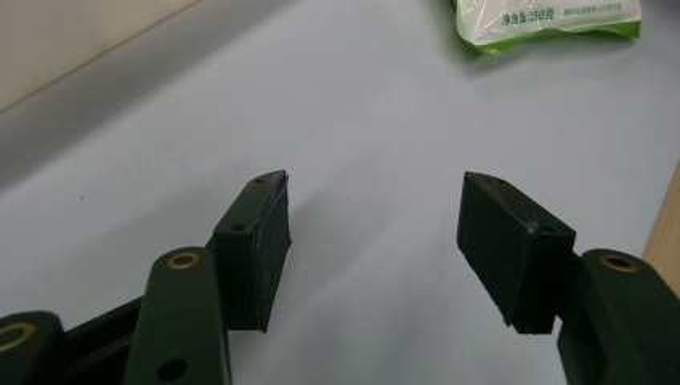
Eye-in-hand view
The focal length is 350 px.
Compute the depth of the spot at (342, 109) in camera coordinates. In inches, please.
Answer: The spot at (342, 109) sits about 6.0 in away.
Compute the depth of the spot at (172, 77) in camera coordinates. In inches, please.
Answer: About 5.4 in.
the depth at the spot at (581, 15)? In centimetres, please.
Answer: 19.4 cm, roughly.
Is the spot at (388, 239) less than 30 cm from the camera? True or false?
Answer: true
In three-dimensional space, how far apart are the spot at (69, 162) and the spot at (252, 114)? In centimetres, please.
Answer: Estimated: 6.5 cm.
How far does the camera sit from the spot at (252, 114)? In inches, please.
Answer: It's about 5.5 in away.
